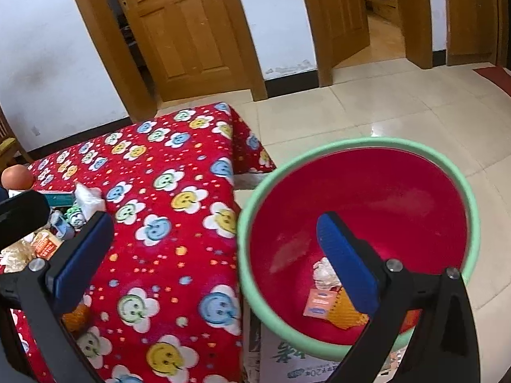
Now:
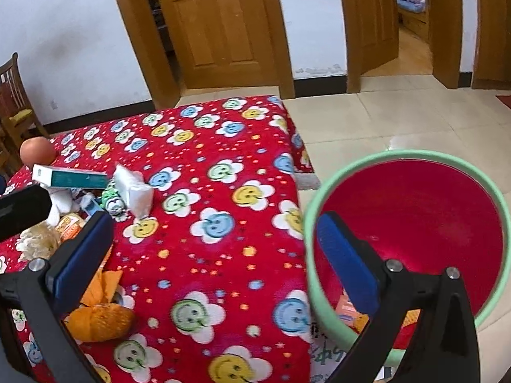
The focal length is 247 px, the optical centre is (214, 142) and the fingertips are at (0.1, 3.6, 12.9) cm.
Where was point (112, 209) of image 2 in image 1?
[74, 223]
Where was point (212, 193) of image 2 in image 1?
[155, 201]
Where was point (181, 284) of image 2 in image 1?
[126, 283]
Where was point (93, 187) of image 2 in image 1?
[62, 205]
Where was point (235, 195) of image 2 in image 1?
[174, 202]
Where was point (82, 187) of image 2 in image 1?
[54, 205]
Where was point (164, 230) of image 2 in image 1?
[115, 237]
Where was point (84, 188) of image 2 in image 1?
[55, 207]
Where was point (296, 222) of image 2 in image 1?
[225, 222]
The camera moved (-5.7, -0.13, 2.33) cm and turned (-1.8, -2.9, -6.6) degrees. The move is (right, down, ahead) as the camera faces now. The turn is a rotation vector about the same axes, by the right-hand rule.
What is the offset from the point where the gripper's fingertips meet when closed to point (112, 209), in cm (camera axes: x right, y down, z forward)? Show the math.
In image 1: (74, 223)
Lens distortion: too large to triangulate
Depth by eye ≈ 24.3 cm
Right of the camera ≈ -11.0 cm
Down from the camera ≈ 7.2 cm
Offset = (right, down, depth) - fingertips = (-11.0, 7.2, 24.3) - (0.1, 3.6, 12.9) = (-11.1, 3.6, 11.4) cm
Between the fingers? no
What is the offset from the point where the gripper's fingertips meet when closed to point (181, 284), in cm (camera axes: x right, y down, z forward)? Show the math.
In image 1: (126, 283)
Lens distortion: too large to triangulate
Depth by eye ≈ 17.0 cm
Right of the camera ≈ -2.6 cm
Down from the camera ≈ 11.2 cm
Offset = (right, down, depth) - fingertips = (-2.6, 11.2, 17.0) - (0.1, 3.6, 12.9) = (-2.7, 7.6, 4.1) cm
Between the fingers? no
